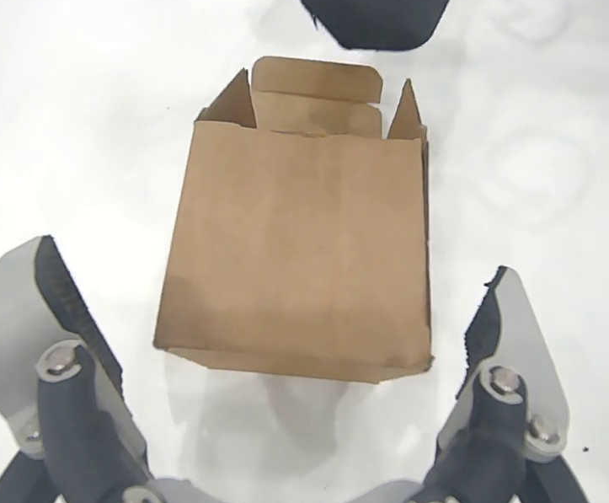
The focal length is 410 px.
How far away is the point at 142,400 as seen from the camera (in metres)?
0.18

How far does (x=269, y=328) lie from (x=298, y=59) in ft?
0.61

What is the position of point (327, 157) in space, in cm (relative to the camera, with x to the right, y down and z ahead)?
(0.8, -3.2, 13.8)

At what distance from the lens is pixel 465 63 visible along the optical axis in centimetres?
26.4

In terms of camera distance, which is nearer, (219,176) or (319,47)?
(219,176)

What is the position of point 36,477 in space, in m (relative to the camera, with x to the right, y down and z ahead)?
(-0.053, 0.045, 0.076)

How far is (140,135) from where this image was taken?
0.777 feet

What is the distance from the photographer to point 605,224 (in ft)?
0.74

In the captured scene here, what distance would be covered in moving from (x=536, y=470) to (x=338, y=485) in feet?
0.39

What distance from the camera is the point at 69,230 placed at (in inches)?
8.42

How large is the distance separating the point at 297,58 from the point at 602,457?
0.853 ft

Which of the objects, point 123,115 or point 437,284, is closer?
point 437,284

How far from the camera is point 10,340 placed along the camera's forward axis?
7.3 cm

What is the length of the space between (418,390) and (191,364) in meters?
0.11

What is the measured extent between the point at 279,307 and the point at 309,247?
2.1cm

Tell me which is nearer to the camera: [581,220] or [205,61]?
[581,220]

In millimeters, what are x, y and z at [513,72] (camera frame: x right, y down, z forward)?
(137, -117, 263)

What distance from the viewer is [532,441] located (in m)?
0.08

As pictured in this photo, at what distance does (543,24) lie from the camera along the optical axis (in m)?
0.28

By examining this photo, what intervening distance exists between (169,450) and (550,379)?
0.16m

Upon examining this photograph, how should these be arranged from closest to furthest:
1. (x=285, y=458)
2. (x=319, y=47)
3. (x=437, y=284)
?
(x=285, y=458) → (x=437, y=284) → (x=319, y=47)

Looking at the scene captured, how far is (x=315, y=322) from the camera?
0.12 metres

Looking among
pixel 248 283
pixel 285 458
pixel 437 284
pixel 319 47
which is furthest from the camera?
pixel 319 47
